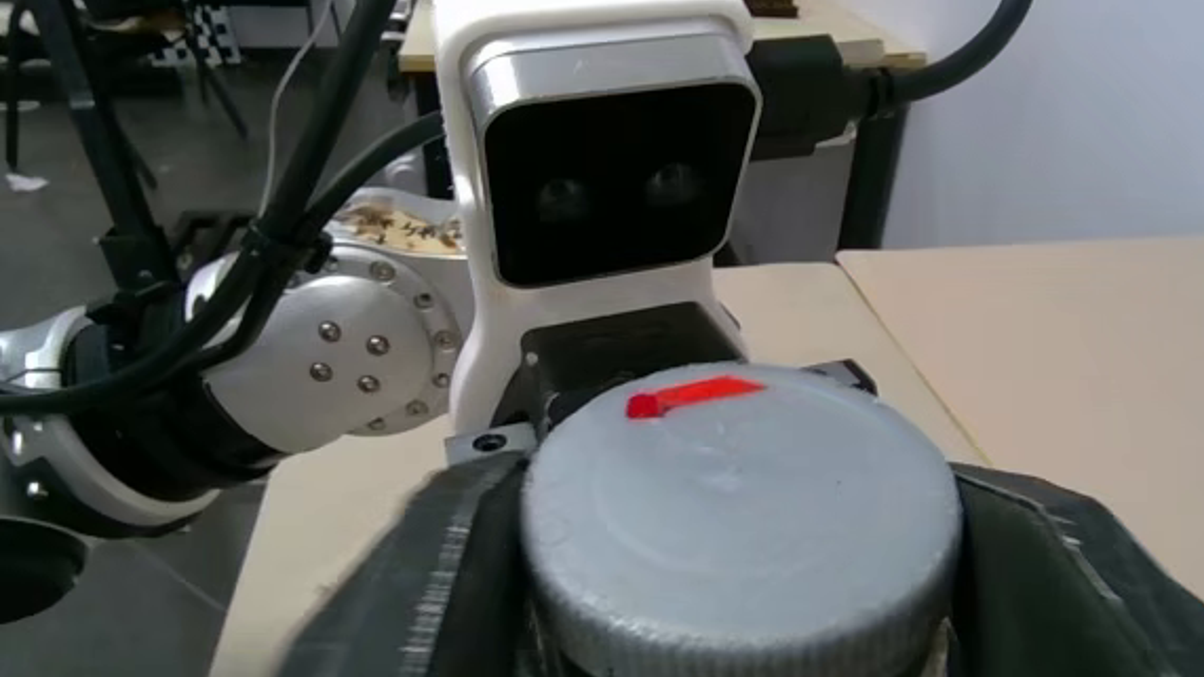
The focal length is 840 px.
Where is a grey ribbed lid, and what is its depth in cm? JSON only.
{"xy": [743, 555], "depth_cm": 8.0}
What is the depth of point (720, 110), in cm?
12.2
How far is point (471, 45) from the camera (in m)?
0.11
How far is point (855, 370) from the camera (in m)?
0.15
